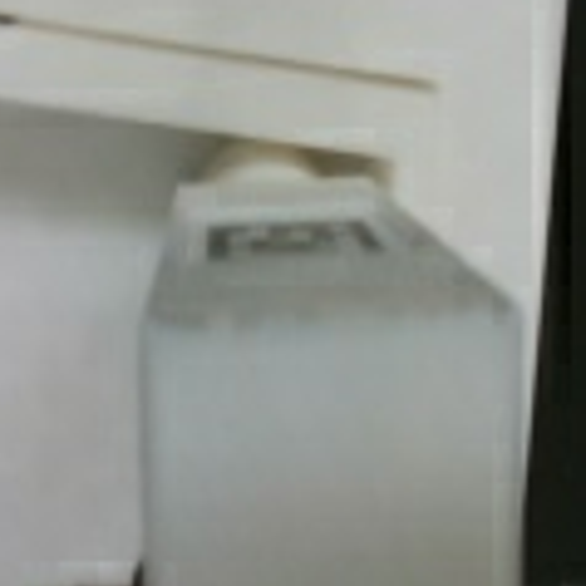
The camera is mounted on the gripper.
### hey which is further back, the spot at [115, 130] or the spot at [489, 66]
The spot at [115, 130].

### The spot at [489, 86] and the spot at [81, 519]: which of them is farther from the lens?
The spot at [81, 519].

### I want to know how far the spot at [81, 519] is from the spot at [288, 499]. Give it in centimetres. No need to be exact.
About 11cm.

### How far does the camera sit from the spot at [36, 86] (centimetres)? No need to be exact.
About 12cm.

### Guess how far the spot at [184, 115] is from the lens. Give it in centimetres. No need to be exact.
About 13cm.

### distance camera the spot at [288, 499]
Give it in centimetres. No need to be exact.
About 7cm.

